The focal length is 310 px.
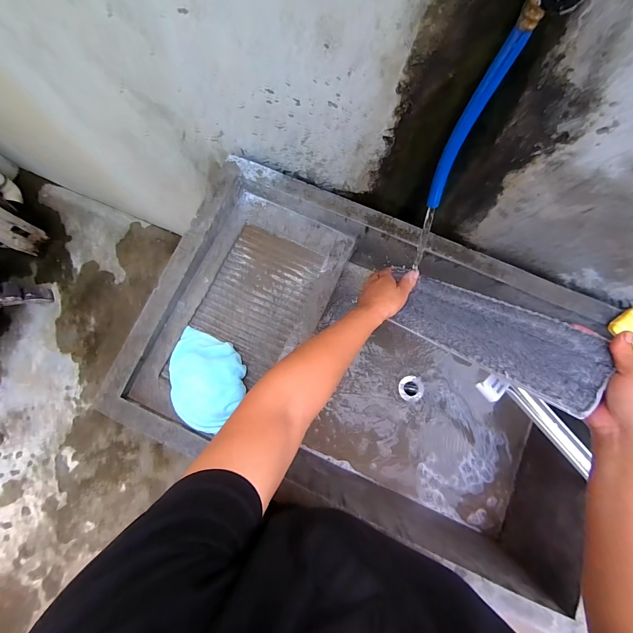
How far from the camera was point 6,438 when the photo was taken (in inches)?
49.05

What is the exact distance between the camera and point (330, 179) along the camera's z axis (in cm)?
57.3

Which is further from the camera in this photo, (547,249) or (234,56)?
(547,249)

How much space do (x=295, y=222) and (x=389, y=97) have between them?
30.3cm

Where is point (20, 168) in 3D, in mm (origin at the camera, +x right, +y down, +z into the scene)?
(-1340, -669, 1359)

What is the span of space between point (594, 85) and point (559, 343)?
0.27 m

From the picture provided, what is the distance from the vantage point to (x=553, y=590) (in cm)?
50.7

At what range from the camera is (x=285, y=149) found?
542 mm

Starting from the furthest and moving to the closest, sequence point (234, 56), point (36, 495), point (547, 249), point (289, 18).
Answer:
point (36, 495) > point (547, 249) > point (234, 56) > point (289, 18)

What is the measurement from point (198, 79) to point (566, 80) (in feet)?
1.57

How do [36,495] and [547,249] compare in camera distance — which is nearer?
[547,249]

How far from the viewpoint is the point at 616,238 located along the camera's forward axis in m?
0.43

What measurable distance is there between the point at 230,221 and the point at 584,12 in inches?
21.41

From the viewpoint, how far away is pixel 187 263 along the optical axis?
55.9 cm

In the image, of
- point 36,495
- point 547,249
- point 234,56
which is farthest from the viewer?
point 36,495

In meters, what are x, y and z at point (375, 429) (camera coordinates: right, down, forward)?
(0.132, 0.255, 0.702)

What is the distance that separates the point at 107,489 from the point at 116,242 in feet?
3.49

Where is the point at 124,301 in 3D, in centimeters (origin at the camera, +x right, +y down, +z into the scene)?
(-88.7, -7.2, 140.0)

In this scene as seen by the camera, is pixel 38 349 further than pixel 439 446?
Yes

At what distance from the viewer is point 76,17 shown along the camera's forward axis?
1.486 ft

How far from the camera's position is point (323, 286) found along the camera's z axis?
60.9 cm

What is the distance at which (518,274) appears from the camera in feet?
1.81

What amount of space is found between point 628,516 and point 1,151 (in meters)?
2.10
